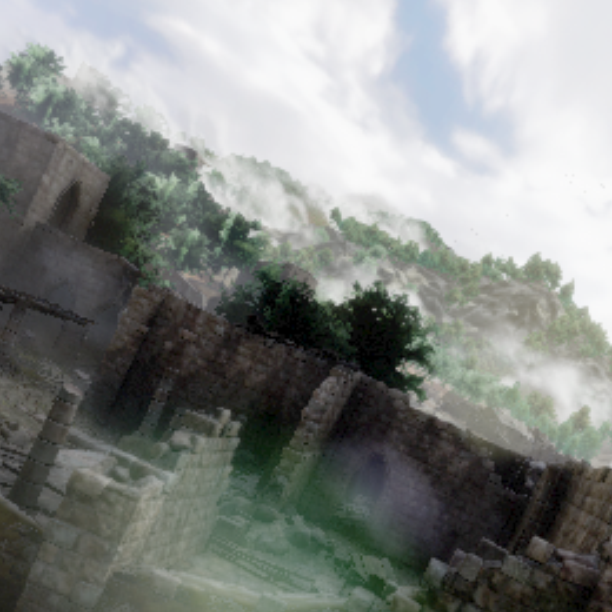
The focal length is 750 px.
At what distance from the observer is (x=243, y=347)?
117 feet

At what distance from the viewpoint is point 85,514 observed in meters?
14.6

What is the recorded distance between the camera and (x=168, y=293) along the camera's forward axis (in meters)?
36.6

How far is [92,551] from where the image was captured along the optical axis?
47.3 feet

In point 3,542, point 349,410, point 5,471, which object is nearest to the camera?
point 3,542

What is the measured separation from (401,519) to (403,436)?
12.2ft

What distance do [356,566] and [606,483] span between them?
1174 centimetres

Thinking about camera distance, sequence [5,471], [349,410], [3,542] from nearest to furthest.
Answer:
[3,542] < [5,471] < [349,410]

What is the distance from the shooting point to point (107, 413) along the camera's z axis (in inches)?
1416

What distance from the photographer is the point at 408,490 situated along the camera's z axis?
108 feet

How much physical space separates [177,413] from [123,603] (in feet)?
36.2

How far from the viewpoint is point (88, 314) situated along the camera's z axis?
44608 mm

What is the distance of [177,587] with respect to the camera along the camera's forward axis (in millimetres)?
14387

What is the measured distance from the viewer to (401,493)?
3286 cm

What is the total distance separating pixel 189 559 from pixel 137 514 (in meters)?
6.52

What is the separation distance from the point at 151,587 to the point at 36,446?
5.52 m

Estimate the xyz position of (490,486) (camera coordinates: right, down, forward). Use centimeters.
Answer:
(821, 806, 3204)

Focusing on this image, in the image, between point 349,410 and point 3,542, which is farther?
point 349,410

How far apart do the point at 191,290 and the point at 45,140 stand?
35.8 metres

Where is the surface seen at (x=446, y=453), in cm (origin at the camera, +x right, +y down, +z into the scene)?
(627, 665, 3278)

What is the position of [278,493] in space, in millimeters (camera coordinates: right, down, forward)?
(-992, 7167, 28301)

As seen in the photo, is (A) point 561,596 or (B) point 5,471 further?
(B) point 5,471
